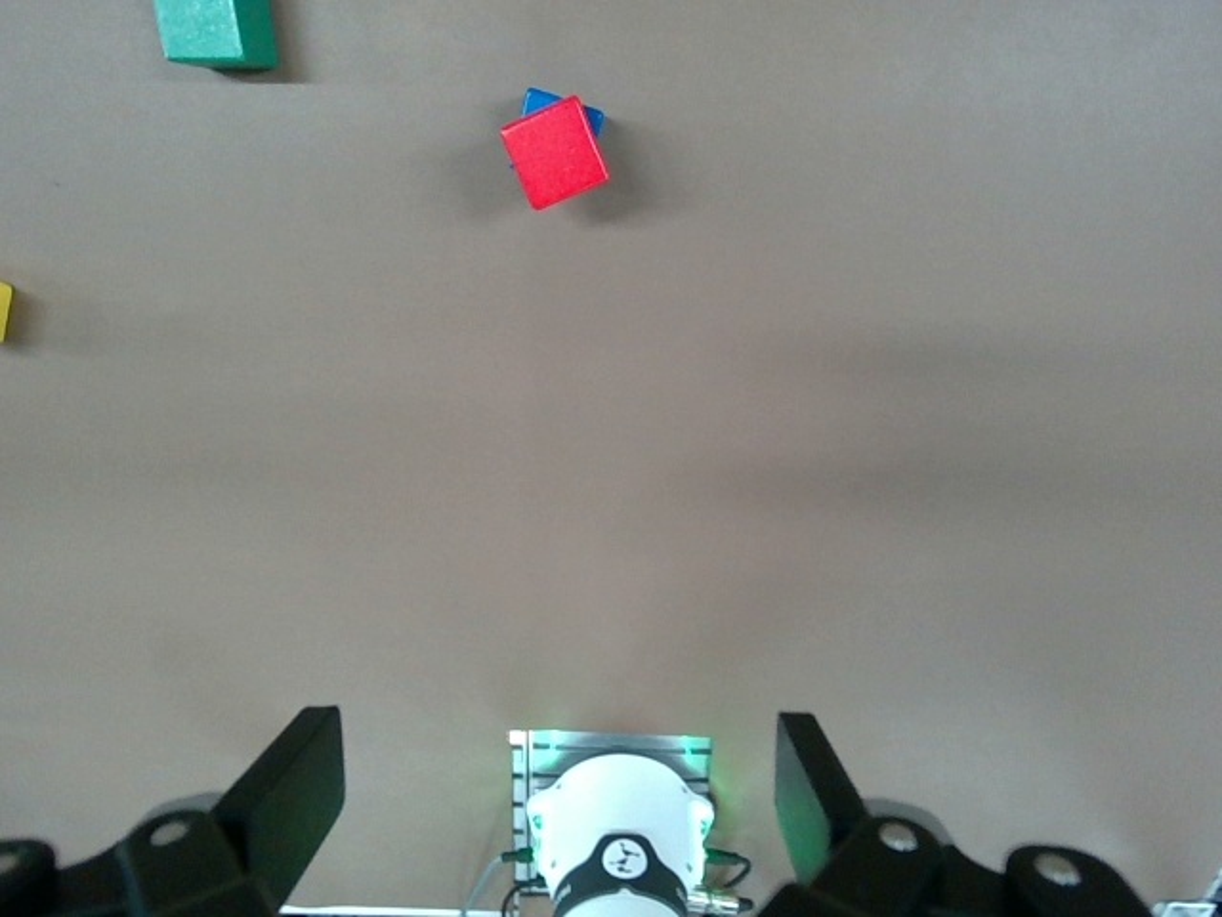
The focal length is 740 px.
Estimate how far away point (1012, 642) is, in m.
0.68
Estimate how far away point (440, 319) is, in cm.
55.9
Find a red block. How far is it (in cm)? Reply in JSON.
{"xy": [554, 151], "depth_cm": 42.7}
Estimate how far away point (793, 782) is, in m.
0.13
